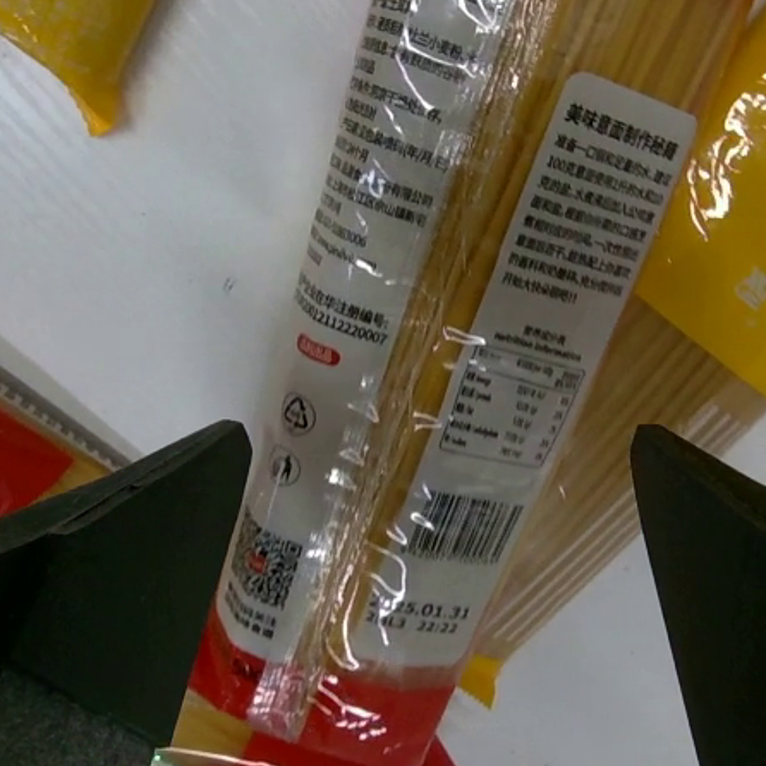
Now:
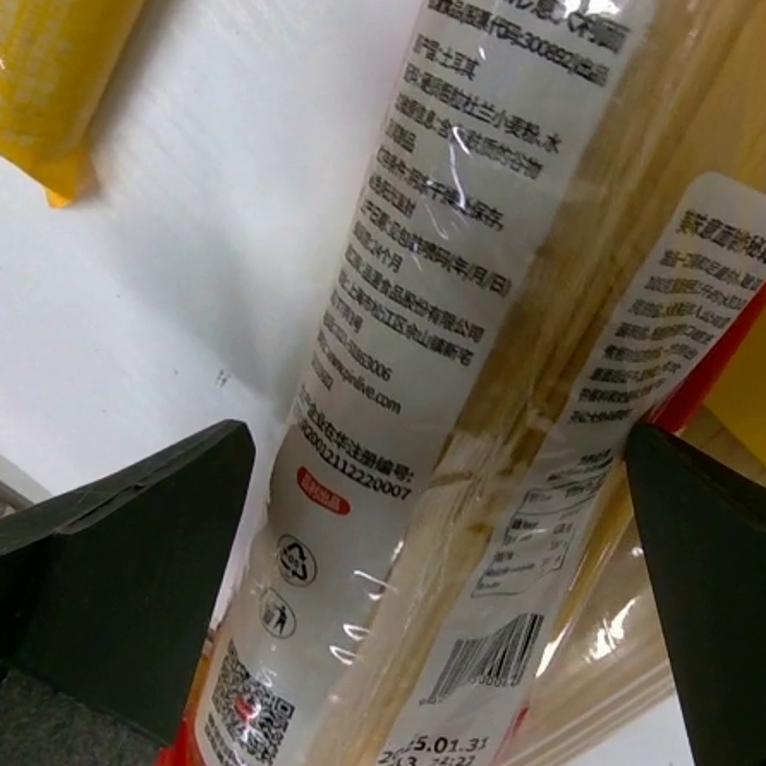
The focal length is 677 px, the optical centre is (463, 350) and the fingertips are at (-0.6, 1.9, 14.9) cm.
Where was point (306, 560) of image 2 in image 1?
[306, 410]
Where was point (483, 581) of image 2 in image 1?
[448, 432]
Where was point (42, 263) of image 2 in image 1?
[82, 186]
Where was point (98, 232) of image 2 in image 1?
[129, 159]
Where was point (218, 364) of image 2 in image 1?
[227, 269]
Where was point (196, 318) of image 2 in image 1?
[209, 229]
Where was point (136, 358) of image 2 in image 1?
[158, 268]
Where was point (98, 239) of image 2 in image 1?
[129, 165]
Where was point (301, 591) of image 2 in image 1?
[302, 439]
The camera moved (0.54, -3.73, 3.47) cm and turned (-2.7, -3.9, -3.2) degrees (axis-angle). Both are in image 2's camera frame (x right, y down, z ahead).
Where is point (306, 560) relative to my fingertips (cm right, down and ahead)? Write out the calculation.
In image 1: (306, 410)
Lens distortion: small
Corrected for the turn = (306, 410) rotated by (2.7, 3.9, 3.2) degrees = (352, 370)
Shift in y = 370 - 560 = -190 px
Pixels from centre = 370 - 350 = 20 px
Depth = (focal length * move down - pixels from centre * move ahead) / shift = (677 * (-3.73) - 20 * 3.47) / (-190) = (-2525.21 - 69.4) / (-190) = -2594.61 / (-190) = 13.7 cm
Right of the camera = (x - centre x) * depth / focal length = (306 - 463) * 13.7 / 677 = -3.2 cm
Down from the camera = (y - centre y) * depth / focal length = (560 - 350) * 13.7 / 677 = 4.2 cm
Offset = (right, down, depth) - fingertips = (-3.2, 4.2, 13.7) - (-0.6, 1.9, 14.9) = (-2.6, 2.3, -1.2) cm
Between the fingers? maybe
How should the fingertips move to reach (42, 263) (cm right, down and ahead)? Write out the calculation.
In image 1: (82, 186)
Lens distortion: small
Corrected for the turn = (82, 186) rotated by (2.7, 3.9, 3.2) degrees = (146, 139)
Shift in y = 139 - 263 = -124 px
Pixels from centre = 139 - 350 = -211 px
Depth = (focal length * move down - pixels from centre * move ahead) / shift = (677 * (-3.73) - (-211) * 3.47) / (-124) = (-2525.21 - (-732.17)) / (-124) = -1793.04 / (-124) = 14.5 cm
Right of the camera: about -9.2 cm
Down from the camera: about -1.9 cm
Offset = (right, down, depth) - fingertips = (-9.2, -1.9, 14.5) - (-0.6, 1.9, 14.9) = (-8.6, -3.8, -0.4) cm
Between the fingers? no
